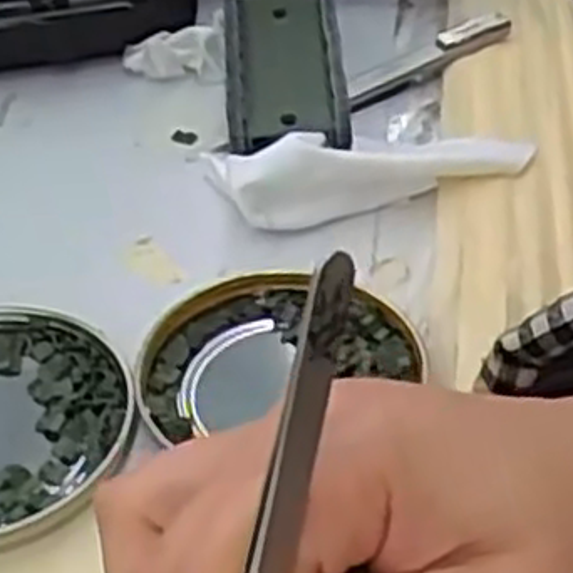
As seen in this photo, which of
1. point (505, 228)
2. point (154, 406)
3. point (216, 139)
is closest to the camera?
point (154, 406)

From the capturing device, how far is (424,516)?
20.4 cm

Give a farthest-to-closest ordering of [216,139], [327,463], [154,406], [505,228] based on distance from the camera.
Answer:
1. [216,139]
2. [505,228]
3. [154,406]
4. [327,463]

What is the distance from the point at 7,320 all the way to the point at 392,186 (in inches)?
5.16

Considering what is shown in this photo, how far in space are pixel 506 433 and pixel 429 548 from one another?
1.14 inches

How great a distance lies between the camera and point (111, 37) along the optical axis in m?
0.452

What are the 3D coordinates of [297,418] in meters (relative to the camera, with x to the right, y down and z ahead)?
(0.002, 0.022, 0.190)

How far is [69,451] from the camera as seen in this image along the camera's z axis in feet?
1.003

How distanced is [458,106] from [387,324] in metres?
0.118

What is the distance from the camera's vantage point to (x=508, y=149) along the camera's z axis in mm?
390

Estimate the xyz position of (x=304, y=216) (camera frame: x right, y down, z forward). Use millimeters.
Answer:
(6, -23, 373)

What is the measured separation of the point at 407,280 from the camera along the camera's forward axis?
1.159 feet

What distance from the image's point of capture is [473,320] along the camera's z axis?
0.335 m

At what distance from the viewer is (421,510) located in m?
0.204

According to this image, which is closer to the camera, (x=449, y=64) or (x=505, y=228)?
(x=505, y=228)

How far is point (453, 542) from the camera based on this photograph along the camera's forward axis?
20.5 centimetres

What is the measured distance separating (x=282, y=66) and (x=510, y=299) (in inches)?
5.25

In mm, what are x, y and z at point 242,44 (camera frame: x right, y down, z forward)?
(-17, -91, 424)

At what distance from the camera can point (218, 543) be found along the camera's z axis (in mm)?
199

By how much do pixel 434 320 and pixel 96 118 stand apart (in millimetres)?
161

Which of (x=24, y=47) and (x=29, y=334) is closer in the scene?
(x=29, y=334)

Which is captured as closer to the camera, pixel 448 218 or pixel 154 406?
pixel 154 406

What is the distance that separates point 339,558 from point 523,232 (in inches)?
7.29
